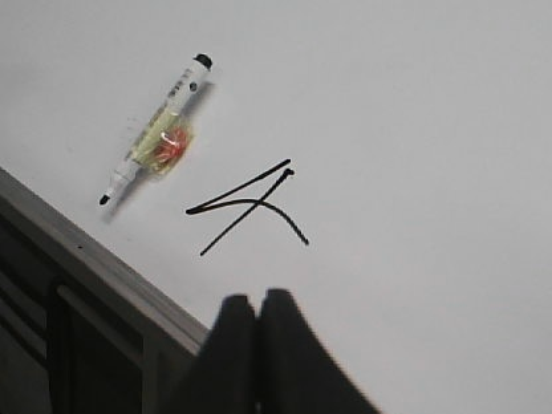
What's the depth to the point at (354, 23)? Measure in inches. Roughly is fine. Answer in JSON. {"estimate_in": 18}
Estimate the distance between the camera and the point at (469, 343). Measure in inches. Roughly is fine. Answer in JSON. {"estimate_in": 14}
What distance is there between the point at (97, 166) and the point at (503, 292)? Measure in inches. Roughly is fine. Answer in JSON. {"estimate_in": 12}
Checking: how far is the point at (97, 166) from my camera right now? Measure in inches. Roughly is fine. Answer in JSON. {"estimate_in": 20}
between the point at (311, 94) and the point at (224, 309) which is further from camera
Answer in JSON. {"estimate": "point at (311, 94)"}
